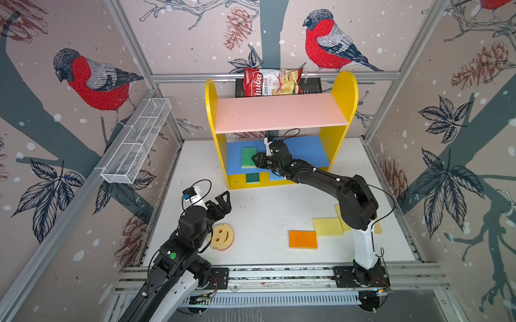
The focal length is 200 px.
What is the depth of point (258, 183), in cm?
101.3
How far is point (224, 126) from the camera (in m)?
0.708
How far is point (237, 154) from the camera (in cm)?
96.3
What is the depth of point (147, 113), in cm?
88.9
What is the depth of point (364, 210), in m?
0.530
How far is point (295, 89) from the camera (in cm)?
89.1
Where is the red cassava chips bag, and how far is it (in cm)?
(258, 82), 88.3 cm
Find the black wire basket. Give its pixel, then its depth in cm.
(309, 84), 95.0 cm
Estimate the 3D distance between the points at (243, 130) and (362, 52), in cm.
67.4
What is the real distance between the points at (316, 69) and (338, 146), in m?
0.408
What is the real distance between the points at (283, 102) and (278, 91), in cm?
11.8
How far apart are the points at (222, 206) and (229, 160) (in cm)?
33.8
